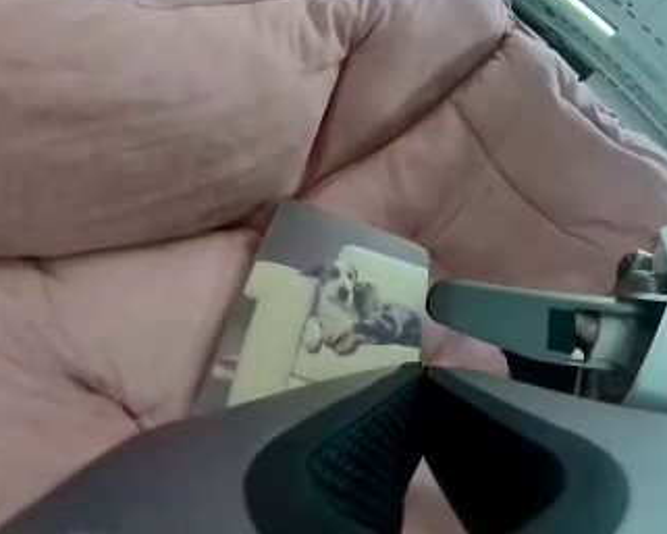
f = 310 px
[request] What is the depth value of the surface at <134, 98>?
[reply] 18 cm
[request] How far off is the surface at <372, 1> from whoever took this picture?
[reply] 28 cm
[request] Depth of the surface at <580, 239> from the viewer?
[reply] 31 cm
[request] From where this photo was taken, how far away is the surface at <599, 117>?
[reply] 28 cm
